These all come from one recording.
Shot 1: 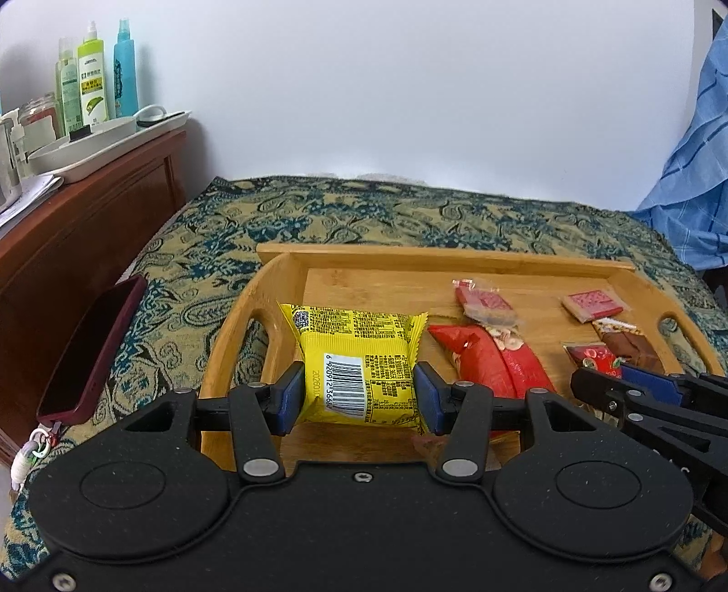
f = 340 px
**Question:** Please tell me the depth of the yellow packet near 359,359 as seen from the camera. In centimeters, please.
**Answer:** ~14.8 centimetres

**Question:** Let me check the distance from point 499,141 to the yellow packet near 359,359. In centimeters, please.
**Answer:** ~51.8 centimetres

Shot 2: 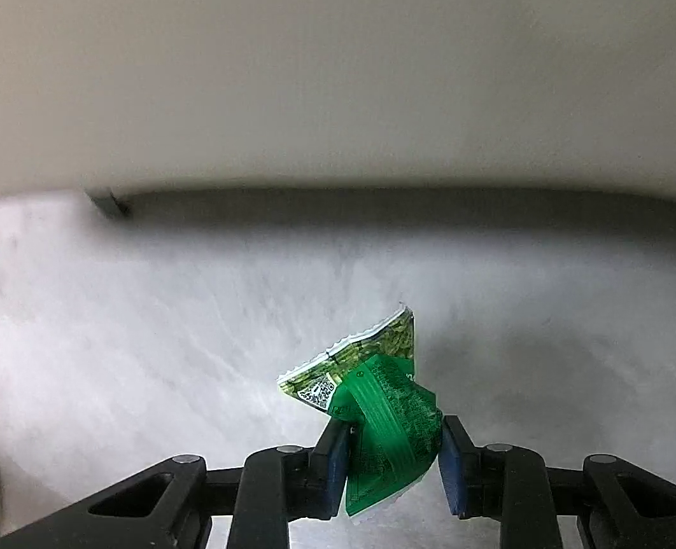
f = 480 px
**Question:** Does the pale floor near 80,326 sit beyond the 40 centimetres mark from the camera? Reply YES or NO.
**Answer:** NO

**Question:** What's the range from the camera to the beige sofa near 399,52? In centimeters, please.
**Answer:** ~13.7 centimetres

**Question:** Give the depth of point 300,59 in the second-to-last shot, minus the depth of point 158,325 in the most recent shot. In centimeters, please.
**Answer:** 13.2 centimetres

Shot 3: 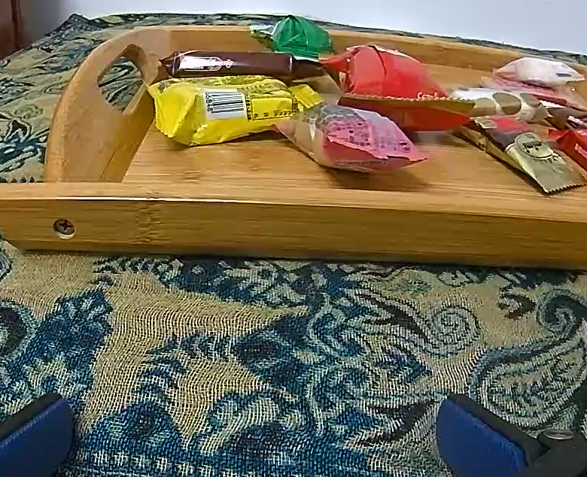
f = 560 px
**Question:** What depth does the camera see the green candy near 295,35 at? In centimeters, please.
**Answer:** ~34.6 centimetres

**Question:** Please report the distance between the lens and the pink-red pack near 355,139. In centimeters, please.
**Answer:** ~21.4 centimetres

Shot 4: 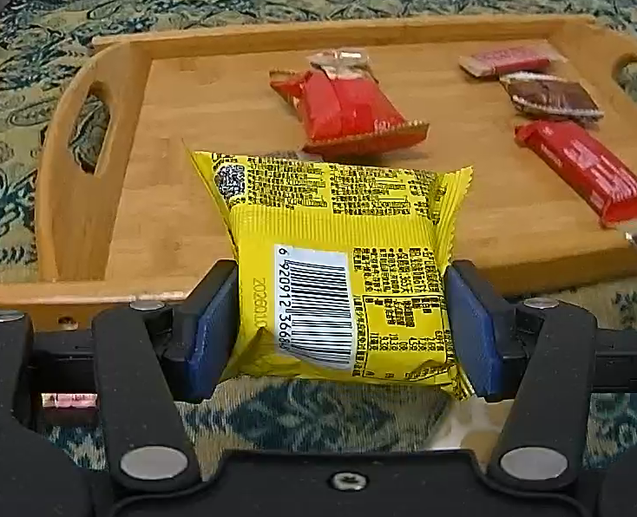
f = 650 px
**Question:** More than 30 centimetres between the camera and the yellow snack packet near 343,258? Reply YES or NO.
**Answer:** NO

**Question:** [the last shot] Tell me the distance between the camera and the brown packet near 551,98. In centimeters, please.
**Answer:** ~35.3 centimetres

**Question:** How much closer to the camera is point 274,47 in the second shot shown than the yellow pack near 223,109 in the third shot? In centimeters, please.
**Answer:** 11.3 centimetres

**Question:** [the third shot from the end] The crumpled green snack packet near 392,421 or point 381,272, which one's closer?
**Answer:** the crumpled green snack packet near 392,421

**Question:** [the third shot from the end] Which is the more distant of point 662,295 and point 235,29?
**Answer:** point 662,295

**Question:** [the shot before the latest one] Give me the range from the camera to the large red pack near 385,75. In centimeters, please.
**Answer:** ~26.1 centimetres

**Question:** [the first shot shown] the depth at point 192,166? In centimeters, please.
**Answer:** ~53.6 centimetres

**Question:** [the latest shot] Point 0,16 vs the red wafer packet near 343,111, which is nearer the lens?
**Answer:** the red wafer packet near 343,111

